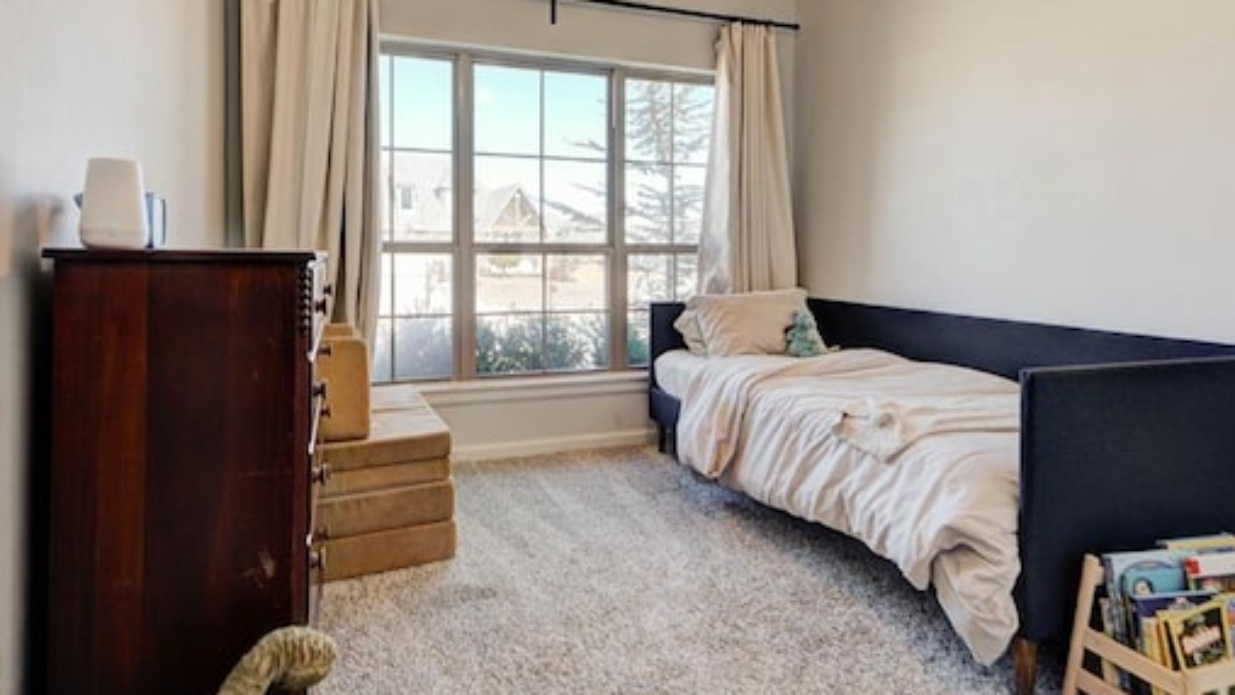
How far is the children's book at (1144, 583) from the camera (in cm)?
153.7
